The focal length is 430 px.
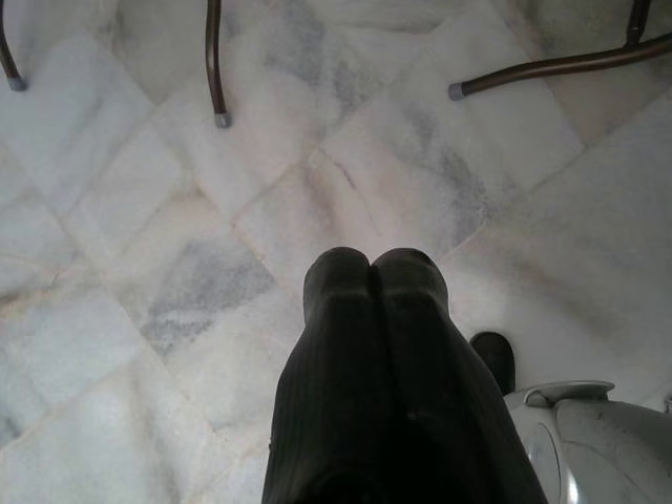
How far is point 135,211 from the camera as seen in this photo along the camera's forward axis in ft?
2.53

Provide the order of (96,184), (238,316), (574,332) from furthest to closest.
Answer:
(96,184) > (238,316) > (574,332)

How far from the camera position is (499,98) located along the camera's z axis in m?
0.67

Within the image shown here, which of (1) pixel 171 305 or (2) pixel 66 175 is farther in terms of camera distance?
(2) pixel 66 175

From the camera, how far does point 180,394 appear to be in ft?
2.34

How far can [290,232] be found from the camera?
0.70 m

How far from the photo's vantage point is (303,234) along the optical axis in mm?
700

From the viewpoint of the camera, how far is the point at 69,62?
85.7 cm

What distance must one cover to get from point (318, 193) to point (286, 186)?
57mm

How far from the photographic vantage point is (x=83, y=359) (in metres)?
0.76

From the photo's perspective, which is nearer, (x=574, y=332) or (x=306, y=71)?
(x=574, y=332)

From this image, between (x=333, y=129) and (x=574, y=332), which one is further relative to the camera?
(x=333, y=129)

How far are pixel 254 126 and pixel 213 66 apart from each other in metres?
0.11

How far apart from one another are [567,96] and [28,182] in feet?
3.15

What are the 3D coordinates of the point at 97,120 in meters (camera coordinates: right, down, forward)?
(-0.456, -0.249, 0.820)

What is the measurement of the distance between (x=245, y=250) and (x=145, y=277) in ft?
0.62

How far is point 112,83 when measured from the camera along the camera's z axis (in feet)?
2.71

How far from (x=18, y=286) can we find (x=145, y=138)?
1.190ft

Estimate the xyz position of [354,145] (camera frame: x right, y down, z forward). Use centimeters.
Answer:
(2.6, -17.2, 70.4)

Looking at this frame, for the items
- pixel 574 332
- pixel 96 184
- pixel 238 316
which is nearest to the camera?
pixel 574 332

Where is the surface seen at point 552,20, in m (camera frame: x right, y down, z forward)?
(0.332, -0.359, 0.671)

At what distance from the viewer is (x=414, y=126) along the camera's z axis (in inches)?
27.10

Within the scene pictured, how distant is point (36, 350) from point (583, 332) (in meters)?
0.91
